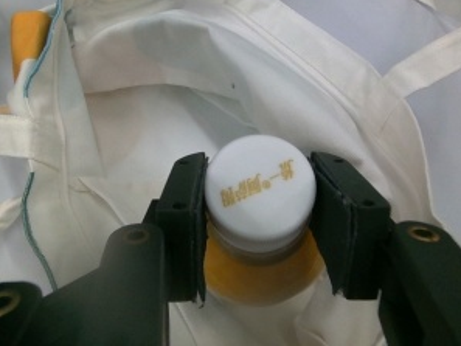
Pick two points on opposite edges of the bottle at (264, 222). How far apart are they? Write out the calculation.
Real size ≈ 5.7 cm
Endpoints: (264, 135), (264, 304)
Size in the image = 304 − 135 = 169 px
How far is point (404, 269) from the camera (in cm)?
6.5
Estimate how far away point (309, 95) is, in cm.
19.5
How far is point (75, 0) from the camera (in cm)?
23.0
